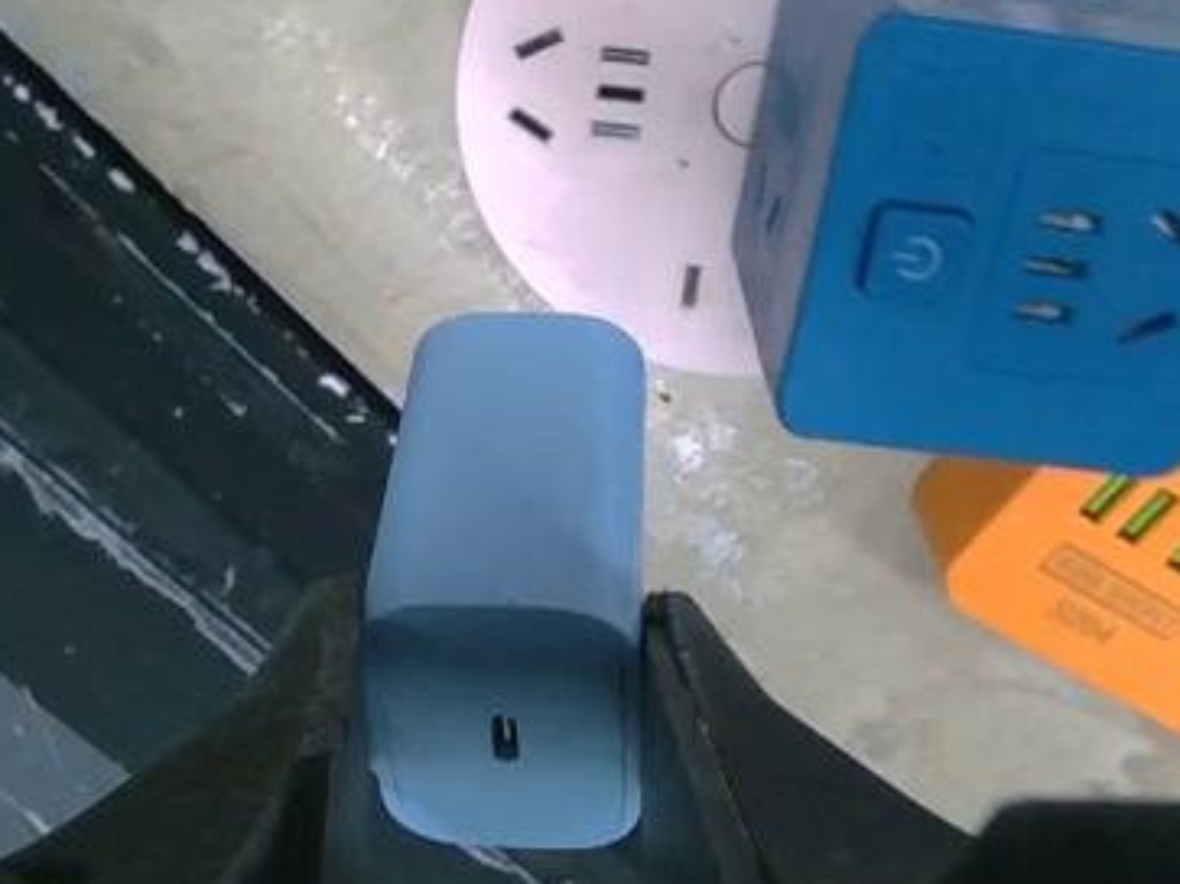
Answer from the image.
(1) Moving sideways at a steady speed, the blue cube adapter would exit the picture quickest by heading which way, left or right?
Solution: right
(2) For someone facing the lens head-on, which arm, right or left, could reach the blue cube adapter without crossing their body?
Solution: left
